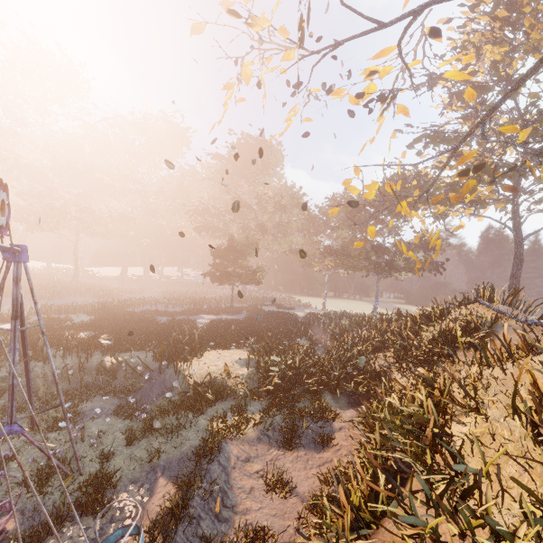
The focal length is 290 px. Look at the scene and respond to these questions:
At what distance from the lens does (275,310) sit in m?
36.6

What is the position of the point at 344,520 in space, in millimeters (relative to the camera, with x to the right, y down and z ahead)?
(1428, 4902, 5541)

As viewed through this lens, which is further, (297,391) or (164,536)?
(297,391)

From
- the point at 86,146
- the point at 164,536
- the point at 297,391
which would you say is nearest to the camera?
the point at 164,536

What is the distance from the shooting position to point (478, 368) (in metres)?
8.52

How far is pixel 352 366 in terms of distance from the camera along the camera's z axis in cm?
1474

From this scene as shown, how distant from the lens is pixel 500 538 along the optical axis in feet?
13.1

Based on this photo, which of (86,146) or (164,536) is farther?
(86,146)

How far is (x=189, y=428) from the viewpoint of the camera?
989 centimetres

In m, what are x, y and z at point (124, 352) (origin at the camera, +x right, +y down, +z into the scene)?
(-8.26, 4.55, 16.14)

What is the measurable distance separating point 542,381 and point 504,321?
5383mm

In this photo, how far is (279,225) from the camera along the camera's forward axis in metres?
43.3

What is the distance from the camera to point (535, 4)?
1012 inches

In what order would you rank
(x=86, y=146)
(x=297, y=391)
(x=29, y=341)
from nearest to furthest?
(x=297, y=391) → (x=29, y=341) → (x=86, y=146)

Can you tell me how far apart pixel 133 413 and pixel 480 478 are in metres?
11.3

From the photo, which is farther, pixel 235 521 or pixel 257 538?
pixel 235 521

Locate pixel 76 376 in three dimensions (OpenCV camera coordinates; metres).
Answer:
(-9.40, 5.09, 13.86)

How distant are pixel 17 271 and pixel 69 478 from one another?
4935 millimetres

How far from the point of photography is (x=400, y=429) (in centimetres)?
707

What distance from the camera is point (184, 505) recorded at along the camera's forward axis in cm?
671

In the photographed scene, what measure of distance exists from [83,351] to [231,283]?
64.4ft

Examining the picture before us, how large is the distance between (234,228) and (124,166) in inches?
954

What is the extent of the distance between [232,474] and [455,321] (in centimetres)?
980
